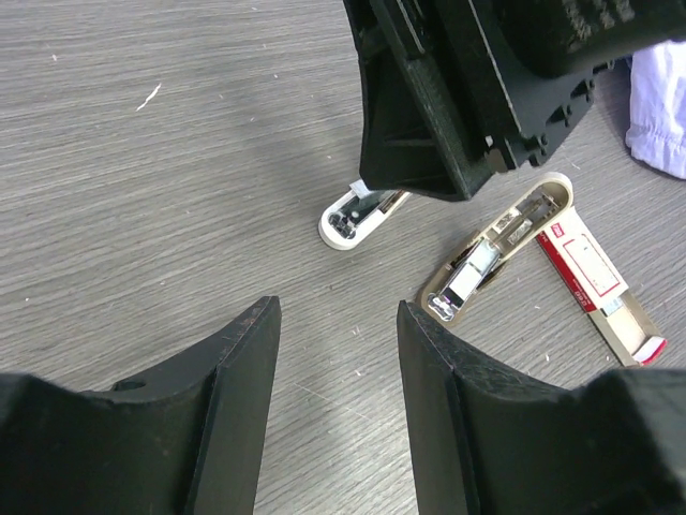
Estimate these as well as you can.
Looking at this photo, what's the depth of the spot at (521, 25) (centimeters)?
11.3 centimeters.

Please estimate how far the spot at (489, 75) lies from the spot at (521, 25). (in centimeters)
1.5 centimeters.

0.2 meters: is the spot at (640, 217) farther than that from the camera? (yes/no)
Yes.

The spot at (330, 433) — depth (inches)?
8.2 inches.

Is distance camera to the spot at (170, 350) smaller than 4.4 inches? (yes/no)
No.

